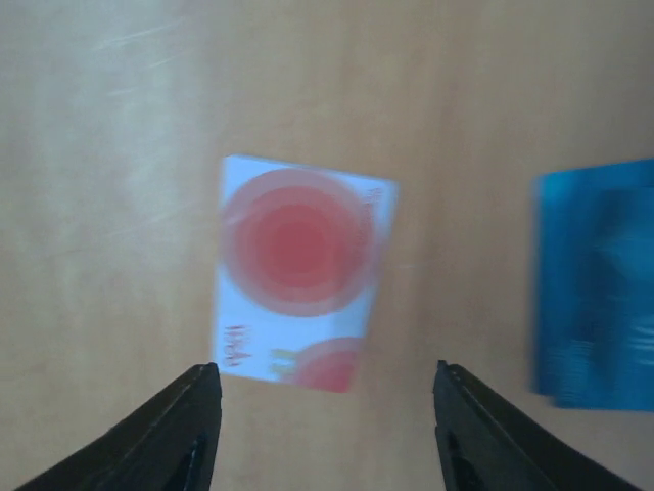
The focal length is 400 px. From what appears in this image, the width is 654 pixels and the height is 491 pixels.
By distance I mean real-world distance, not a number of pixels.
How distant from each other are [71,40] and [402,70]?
0.096 metres

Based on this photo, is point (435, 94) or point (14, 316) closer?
point (435, 94)

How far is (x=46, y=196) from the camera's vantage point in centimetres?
13.4

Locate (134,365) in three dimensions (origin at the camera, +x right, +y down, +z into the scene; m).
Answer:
(-0.075, 0.049, 0.158)

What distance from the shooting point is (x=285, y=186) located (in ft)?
0.418

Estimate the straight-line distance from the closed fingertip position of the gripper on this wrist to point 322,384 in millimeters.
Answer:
64

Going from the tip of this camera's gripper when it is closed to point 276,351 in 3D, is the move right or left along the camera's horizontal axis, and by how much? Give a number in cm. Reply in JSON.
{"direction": "left", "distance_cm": 1.9}

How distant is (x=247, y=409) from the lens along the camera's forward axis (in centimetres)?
16.3

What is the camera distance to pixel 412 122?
0.387 feet

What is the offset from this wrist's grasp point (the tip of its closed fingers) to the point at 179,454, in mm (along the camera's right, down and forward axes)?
(-28, 6, -20)

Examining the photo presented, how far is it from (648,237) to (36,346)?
22.4 cm

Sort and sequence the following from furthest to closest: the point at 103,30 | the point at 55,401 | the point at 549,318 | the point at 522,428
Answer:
the point at 55,401
the point at 549,318
the point at 103,30
the point at 522,428

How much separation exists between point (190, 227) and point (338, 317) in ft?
0.197

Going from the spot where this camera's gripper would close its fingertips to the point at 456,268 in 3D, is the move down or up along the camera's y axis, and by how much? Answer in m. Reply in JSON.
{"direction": "up", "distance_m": 0.025}

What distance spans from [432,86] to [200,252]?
0.297ft

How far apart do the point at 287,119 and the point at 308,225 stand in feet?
0.111

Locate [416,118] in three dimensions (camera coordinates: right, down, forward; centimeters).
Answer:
(2.7, -3.6, 11.8)

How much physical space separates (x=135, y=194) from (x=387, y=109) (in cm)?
8.5

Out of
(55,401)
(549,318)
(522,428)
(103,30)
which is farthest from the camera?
(55,401)

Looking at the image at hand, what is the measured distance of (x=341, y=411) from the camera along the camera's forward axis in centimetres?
16.1

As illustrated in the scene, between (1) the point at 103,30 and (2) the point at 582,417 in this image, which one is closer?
(1) the point at 103,30

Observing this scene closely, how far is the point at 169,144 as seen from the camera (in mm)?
125

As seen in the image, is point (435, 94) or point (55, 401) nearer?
point (435, 94)

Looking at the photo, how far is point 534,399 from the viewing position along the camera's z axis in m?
0.153

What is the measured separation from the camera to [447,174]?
0.404 ft

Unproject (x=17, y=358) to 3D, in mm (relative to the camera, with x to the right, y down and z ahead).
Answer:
(-124, 47, 161)

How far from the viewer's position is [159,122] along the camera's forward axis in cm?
12.2
